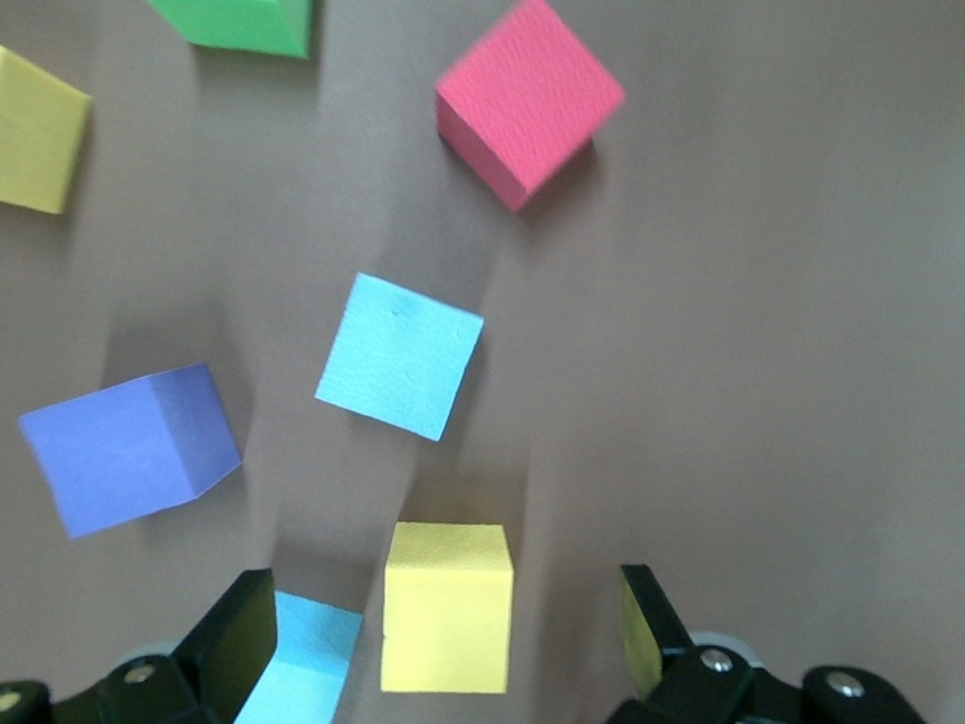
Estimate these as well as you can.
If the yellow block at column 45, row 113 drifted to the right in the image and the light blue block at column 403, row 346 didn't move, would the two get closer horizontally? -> yes
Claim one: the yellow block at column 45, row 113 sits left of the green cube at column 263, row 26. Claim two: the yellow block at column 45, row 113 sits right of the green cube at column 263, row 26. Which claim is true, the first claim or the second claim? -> the first claim
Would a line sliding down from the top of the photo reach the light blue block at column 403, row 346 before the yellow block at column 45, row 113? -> no
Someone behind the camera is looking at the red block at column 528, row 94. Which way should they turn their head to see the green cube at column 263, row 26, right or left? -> left
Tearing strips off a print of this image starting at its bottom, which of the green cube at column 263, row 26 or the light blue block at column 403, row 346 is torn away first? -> the light blue block
